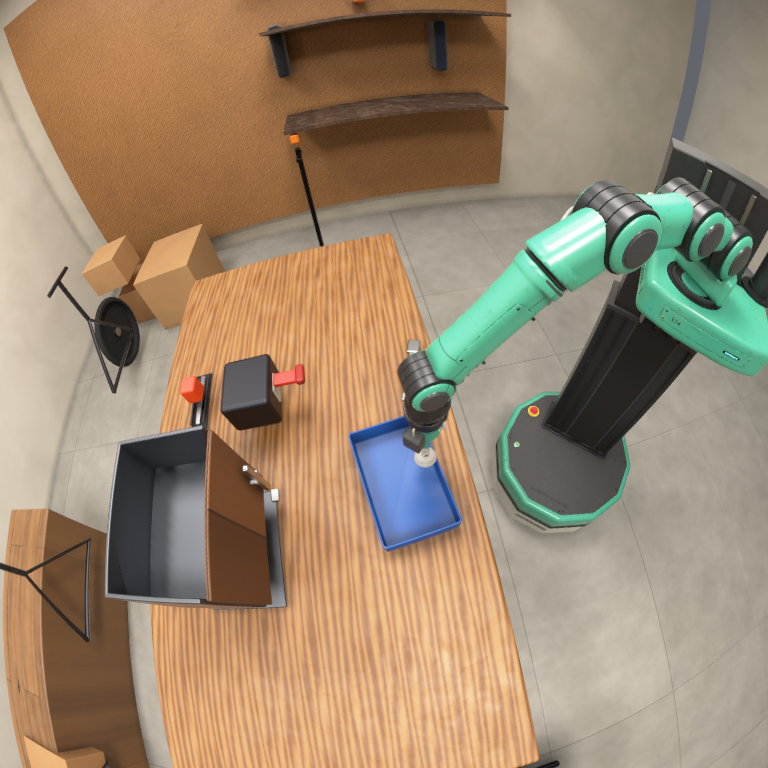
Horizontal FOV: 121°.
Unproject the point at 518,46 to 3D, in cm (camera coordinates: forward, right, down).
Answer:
(162.3, 93.3, -234.2)

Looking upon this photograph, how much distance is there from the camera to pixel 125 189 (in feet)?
6.28

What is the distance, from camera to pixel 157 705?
3.118 ft

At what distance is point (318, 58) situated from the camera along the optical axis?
5.117 ft

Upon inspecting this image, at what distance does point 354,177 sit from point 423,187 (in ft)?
1.75

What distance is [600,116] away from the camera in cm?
206.3

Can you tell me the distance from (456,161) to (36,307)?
10.599 ft

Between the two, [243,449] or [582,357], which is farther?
[582,357]

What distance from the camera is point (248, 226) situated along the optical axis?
2578mm

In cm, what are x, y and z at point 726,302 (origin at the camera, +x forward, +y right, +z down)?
(45.7, 64.6, -15.4)

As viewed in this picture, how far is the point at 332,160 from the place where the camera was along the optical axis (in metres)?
2.19

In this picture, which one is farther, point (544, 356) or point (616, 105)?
point (616, 105)

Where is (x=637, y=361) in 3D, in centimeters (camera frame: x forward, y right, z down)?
(82.0, 68.8, -6.1)

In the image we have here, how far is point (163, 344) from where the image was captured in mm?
2149

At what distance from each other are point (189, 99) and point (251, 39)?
1.796 ft

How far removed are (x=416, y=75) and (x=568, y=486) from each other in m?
2.47

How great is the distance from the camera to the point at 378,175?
2.35 m

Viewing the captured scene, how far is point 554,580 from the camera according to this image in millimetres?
1194

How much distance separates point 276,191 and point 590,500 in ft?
8.67

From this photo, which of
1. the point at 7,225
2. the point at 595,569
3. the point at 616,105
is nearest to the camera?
the point at 595,569

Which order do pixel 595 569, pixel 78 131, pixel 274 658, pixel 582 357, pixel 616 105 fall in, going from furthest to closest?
pixel 616 105 > pixel 78 131 > pixel 595 569 > pixel 582 357 > pixel 274 658

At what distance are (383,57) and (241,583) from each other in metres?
2.60

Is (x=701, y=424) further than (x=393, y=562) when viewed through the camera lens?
Yes
